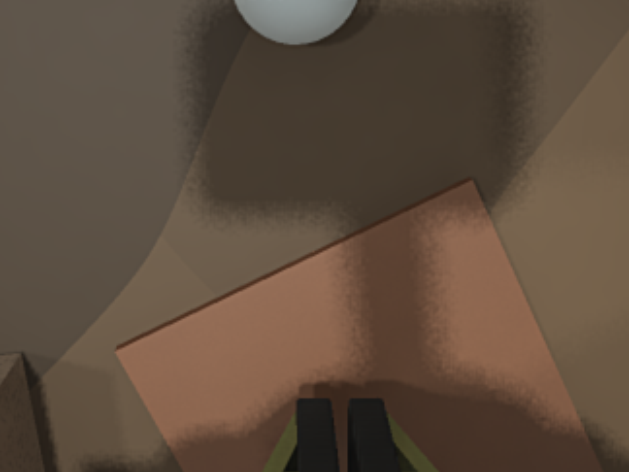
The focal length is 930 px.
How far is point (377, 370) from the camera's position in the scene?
172 millimetres

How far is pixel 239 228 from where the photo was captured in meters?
0.167

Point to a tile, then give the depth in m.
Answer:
(391, 337), 0.170 m

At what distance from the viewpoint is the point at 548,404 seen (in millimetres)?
176

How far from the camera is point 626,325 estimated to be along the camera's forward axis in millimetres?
176

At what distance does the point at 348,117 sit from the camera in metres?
0.163

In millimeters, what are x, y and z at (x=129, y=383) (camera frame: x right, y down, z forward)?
(-35, 28, 173)

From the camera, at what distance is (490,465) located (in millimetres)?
178

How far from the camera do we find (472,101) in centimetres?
16.4

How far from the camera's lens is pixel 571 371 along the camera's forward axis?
178 millimetres
